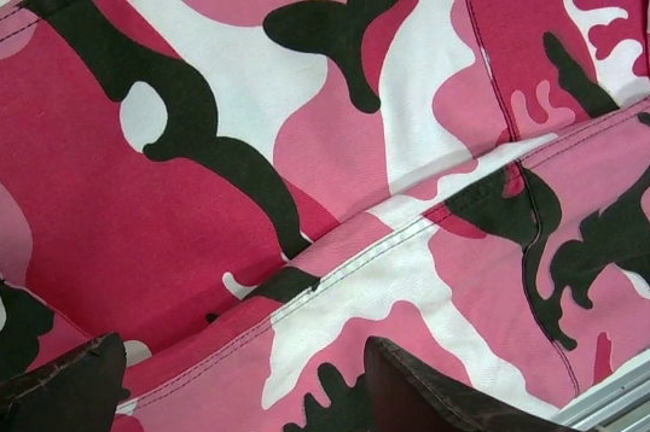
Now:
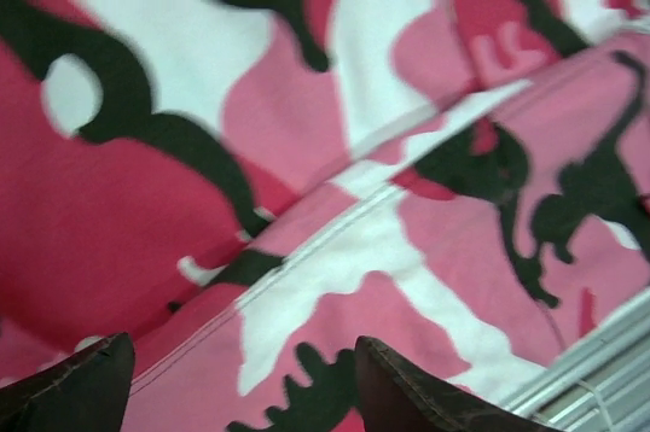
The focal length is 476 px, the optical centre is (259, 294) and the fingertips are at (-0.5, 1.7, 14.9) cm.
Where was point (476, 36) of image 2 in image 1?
[512, 92]
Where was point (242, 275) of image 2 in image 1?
[277, 292]
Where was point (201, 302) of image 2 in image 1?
[236, 314]
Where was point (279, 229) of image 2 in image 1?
[316, 252]
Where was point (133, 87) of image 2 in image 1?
[197, 113]
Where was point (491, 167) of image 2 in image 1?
[520, 210]
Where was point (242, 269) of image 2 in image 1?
[277, 286]
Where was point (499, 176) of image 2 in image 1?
[527, 220]
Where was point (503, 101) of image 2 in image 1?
[532, 151]
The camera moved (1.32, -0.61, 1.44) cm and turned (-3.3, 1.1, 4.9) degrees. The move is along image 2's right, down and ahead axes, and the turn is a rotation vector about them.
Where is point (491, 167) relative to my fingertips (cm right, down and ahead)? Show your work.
Match in image 1: (520, 210)
Lens distortion: small, but the shift is too small to rely on once the turn is undone
Estimated depth ≈ 24.3 cm
Right of the camera ≈ 12.0 cm
Down from the camera ≈ -6.6 cm
Offset = (right, down, depth) - fingertips = (12.0, -6.6, 24.3) - (-0.5, 1.7, 14.9) = (12.5, -8.3, 9.4) cm
Between the fingers? no
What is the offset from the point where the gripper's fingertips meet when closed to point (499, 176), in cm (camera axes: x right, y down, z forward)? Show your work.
Match in image 1: (527, 220)
Lens distortion: small
Corrected for the turn = (527, 220) rotated by (3.3, -1.1, -4.9) degrees = (510, 170)
Disparity in x = 510 - 499 = 11 px
Pixels from centre = 510 - 259 = 251 px
Depth = (focal length * move right - pixels from centre * move ahead) / disparity = (476 * 1.32 - 251 * 1.44) / 11 = (628.32 - 361.44) / 11 = 266.88 / 11 = 24.3 cm
Right of the camera ≈ 12.4 cm
Down from the camera ≈ -6.1 cm
Offset = (right, down, depth) - fingertips = (12.4, -6.1, 24.3) - (-0.5, 1.7, 14.9) = (12.9, -7.8, 9.4) cm
Between the fingers? no
